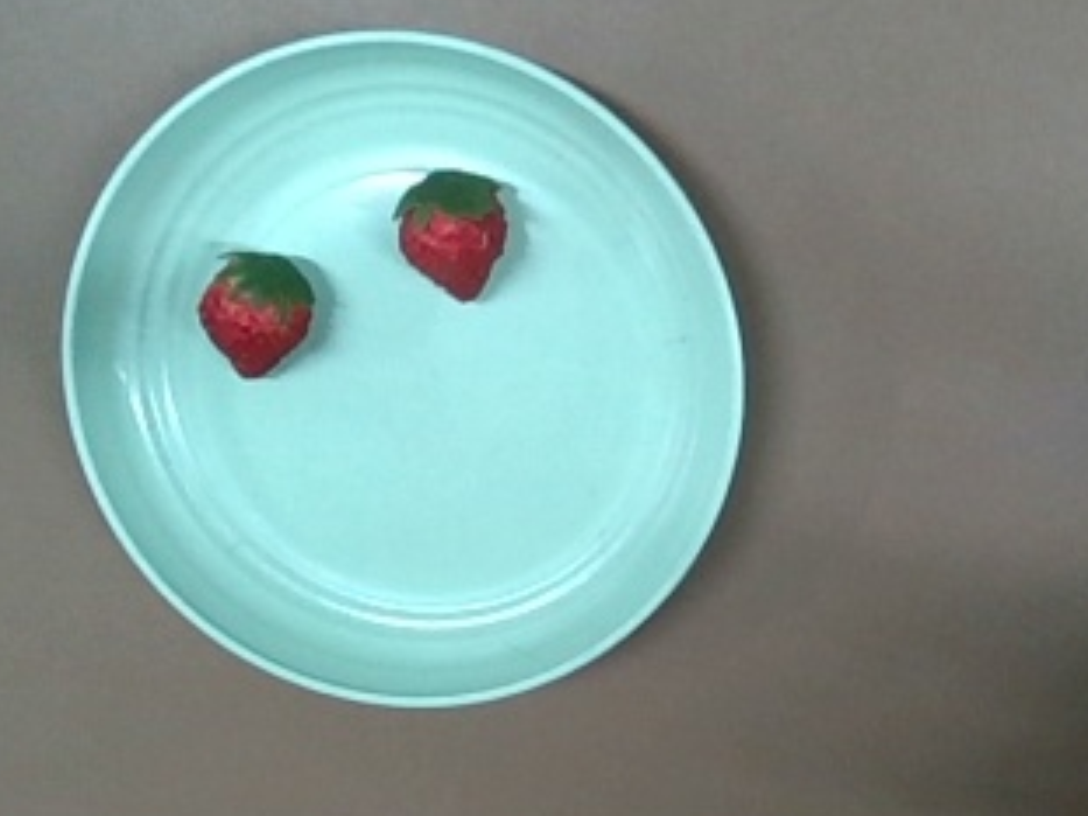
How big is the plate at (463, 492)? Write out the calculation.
Real size ≈ 19.8 cm
Edges: (64, 369), (743, 369)
Size in pixels = 743 - 64 = 679 px
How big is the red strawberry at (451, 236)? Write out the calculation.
Real size ≈ 3.3 cm
Edges: (451, 173), (451, 292)
Size in pixels = 292 - 173 = 119 px
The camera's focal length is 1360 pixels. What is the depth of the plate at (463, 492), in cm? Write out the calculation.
Distance = focal length * real size / size in pixels = 1360 * 19.8 / 679 = 39.7 cm
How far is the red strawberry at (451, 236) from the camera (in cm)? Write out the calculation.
Distance = focal length * real size / size in pixels = 1360 * 3.3 / 119 = 37.7 cm
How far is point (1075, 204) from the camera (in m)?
0.40
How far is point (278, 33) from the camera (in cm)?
39.4
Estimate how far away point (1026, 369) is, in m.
0.41
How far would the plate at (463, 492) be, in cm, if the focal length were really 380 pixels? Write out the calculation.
Distance = focal length * real size / size in pixels = 380 * 19.8 / 679 = 11.1 cm
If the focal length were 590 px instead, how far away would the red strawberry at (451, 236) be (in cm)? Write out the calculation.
Distance = focal length * real size / size in pixels = 590 * 3.3 / 119 = 16.4 cm
